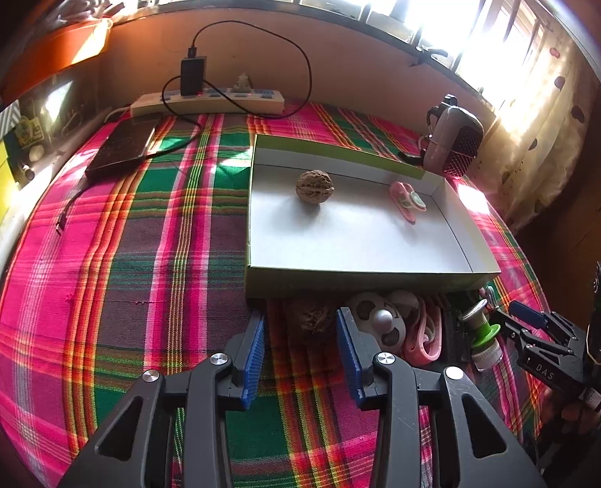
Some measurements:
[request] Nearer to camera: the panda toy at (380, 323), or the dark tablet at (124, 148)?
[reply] the panda toy
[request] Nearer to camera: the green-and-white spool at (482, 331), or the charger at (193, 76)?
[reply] the green-and-white spool
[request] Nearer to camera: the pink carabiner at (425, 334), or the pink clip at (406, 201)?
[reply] the pink carabiner
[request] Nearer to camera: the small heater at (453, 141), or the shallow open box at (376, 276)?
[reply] the shallow open box
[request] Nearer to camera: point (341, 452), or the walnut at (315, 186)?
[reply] point (341, 452)
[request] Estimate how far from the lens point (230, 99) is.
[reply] about 29.3 cm
